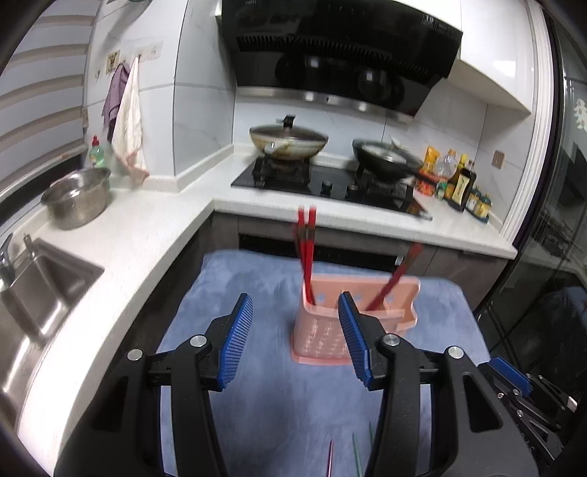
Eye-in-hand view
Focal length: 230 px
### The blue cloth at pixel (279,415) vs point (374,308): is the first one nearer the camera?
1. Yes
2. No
1. Yes

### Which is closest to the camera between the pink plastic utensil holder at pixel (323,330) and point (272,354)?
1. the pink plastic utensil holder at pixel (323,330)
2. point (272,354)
1. the pink plastic utensil holder at pixel (323,330)

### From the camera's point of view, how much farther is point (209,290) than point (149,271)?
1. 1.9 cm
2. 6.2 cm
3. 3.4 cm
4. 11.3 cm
2. 6.2 cm

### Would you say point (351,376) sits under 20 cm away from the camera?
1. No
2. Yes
1. No

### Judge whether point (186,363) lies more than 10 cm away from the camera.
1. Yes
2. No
2. No

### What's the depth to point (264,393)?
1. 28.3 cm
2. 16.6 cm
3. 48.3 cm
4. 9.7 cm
1. 28.3 cm

